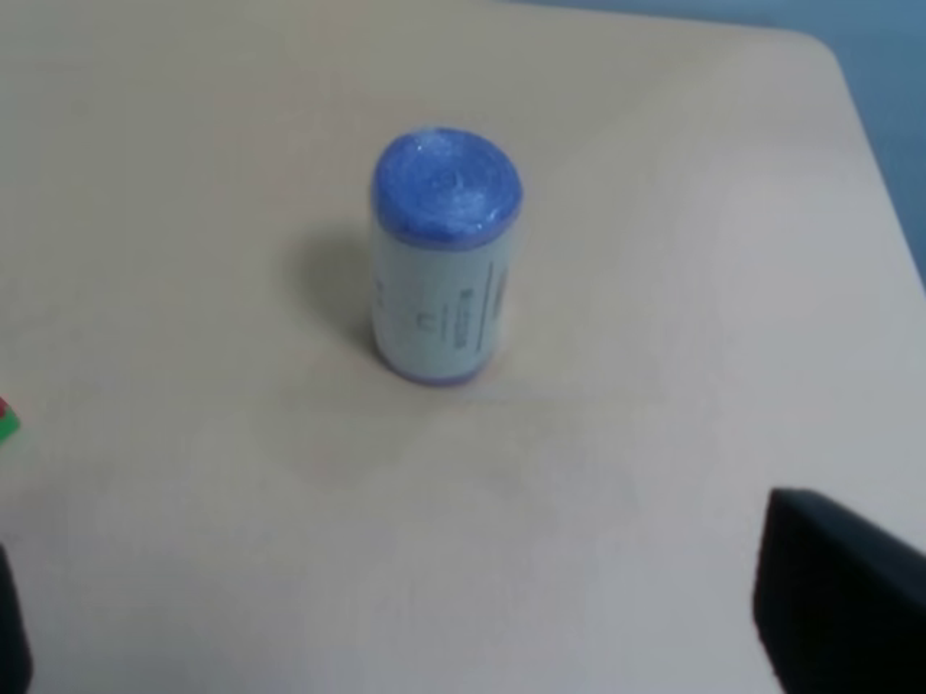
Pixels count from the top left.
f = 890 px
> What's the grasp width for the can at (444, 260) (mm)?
58 mm
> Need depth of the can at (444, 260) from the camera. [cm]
35.1 cm
